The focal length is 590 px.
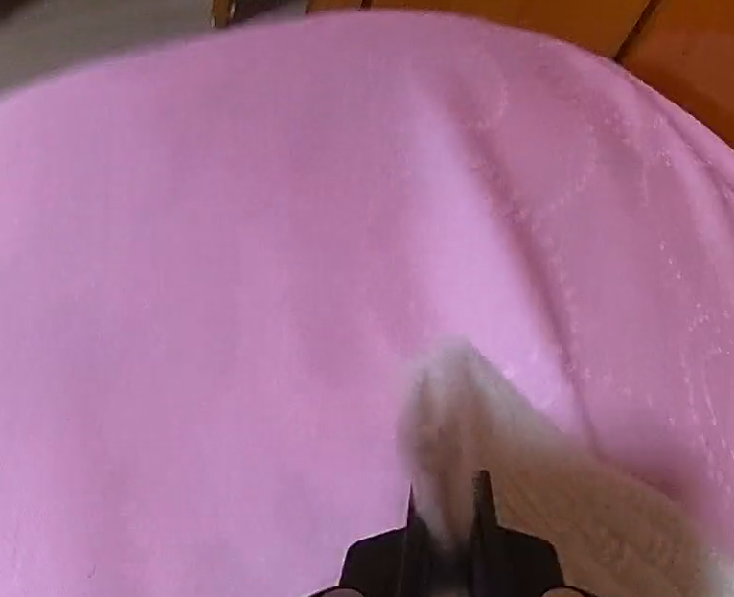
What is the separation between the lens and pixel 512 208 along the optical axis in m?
0.23

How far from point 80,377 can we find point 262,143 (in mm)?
113

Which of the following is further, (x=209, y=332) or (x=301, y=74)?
(x=301, y=74)

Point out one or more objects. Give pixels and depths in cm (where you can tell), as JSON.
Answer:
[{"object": "sleeve", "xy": [594, 519]}, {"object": "pink cover", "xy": [107, 328], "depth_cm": 15.8}]

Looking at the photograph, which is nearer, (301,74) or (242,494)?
(242,494)

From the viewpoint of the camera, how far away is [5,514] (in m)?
0.12

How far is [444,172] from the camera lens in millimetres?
226

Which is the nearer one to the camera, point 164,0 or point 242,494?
point 242,494

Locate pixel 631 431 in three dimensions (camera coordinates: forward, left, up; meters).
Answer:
(0.183, -0.091, -0.045)

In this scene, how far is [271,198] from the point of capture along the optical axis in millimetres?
202

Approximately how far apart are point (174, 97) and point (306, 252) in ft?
0.31

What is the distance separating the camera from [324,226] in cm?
20.0

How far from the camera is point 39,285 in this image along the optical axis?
15.9cm

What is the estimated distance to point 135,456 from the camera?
140mm

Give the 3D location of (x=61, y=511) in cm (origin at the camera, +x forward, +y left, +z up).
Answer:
(12.6, 7.8, -5.1)

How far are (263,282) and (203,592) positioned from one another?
0.09m

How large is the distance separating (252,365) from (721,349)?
19.2 centimetres

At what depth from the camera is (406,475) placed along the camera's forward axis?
153mm
